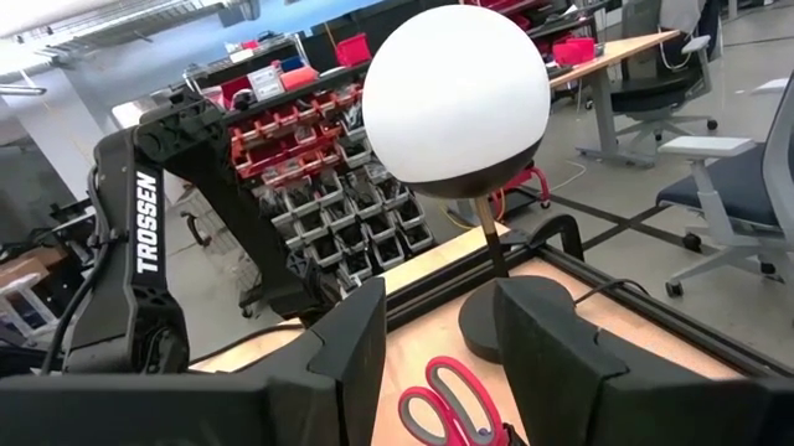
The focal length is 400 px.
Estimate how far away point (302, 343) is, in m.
0.068
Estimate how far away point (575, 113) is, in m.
4.283
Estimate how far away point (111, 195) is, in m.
0.338
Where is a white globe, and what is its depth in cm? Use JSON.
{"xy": [455, 99], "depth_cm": 36.4}
